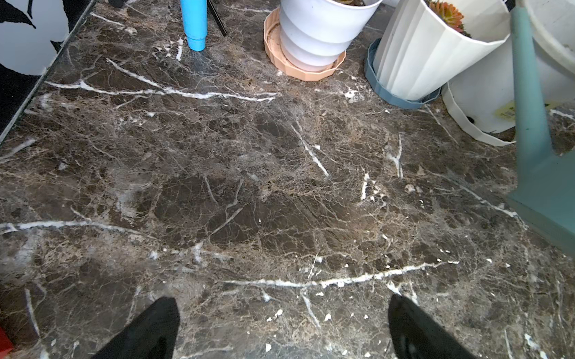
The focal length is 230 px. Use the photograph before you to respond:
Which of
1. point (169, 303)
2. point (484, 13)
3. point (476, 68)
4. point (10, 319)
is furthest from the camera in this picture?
point (476, 68)

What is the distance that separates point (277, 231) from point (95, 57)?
1.043ft

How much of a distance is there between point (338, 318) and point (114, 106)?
0.354 m

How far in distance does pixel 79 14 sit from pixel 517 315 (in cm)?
74.9

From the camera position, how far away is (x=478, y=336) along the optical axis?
282 mm

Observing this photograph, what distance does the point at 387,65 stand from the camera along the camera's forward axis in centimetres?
34.4

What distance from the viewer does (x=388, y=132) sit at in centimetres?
35.8

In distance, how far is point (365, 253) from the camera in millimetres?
286

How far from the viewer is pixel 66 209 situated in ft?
0.762

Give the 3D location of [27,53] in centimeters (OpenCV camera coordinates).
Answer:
(-34.1, -15.6, 29.1)

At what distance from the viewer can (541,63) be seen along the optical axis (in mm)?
288

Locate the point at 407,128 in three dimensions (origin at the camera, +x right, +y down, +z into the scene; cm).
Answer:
(19.0, -7.6, 36.8)

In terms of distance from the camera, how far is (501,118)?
0.363 metres

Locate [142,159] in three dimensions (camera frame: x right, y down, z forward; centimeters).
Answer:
(-16.9, -2.2, 26.5)

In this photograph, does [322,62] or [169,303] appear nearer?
[169,303]

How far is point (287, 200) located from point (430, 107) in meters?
0.300

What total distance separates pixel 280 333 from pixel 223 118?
0.814ft

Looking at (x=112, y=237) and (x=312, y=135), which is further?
(x=312, y=135)

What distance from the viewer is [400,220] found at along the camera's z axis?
0.312 metres

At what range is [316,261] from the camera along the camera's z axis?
0.270m

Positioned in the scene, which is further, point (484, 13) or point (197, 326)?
point (484, 13)

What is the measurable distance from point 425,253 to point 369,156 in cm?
14.0

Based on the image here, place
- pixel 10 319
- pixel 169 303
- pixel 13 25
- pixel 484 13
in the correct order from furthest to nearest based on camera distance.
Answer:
pixel 484 13 → pixel 13 25 → pixel 10 319 → pixel 169 303
